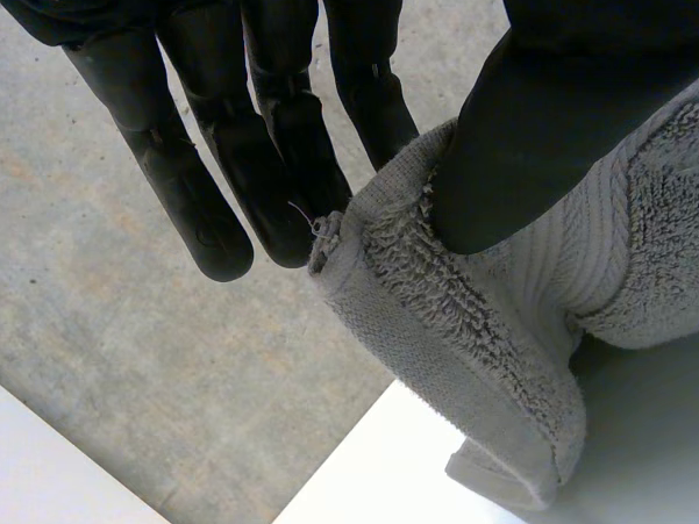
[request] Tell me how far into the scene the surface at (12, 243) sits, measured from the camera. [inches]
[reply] 23.6 inches.
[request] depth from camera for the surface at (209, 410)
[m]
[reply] 0.638 metres.
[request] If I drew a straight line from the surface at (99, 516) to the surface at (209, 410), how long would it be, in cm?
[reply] 17.5 centimetres.
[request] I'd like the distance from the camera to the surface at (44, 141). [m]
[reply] 0.613 metres.
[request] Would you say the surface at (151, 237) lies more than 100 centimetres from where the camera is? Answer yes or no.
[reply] No.
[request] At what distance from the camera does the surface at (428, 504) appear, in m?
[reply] 0.391 metres.
